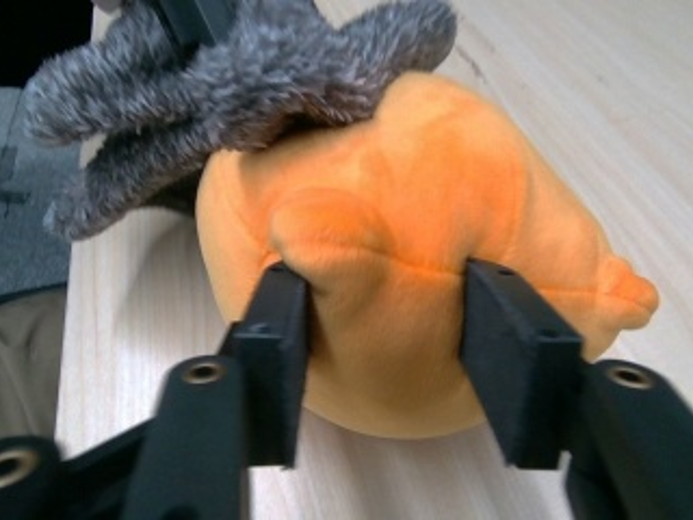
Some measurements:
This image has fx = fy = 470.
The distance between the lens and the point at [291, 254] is 8.6 cm.
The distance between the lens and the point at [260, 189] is 9.6 cm.
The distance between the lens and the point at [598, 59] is 34.5 cm.
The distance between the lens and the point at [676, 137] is 28.9 cm.
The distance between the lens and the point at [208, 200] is 10.3 cm.
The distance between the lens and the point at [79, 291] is 21.0 cm.
